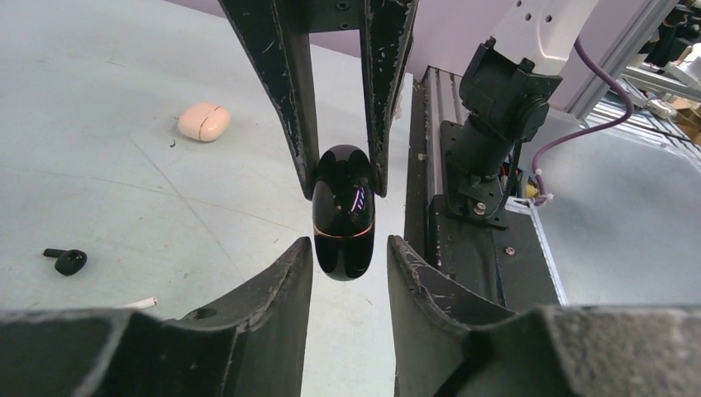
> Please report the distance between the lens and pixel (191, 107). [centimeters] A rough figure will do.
38 centimeters.
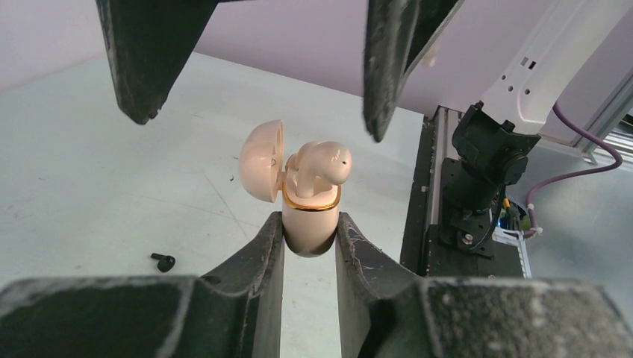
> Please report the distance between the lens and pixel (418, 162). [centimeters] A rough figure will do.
56 centimeters.
